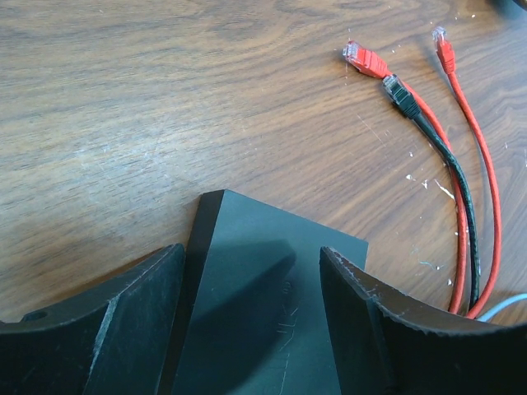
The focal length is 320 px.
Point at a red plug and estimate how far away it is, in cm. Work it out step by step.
Location: (363, 59)
Edge pixels: (346, 44), (385, 77)
Span in pixels = √((385 − 346)² + (77 − 44)²) = 51 px
Real span ≈ 3.9 cm
Depth = focal length × real span / span in pixels = 320 × 3.9 / 51 = 24.5 cm
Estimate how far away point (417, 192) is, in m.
0.267
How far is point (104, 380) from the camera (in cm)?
7.6
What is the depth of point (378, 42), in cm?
25.0
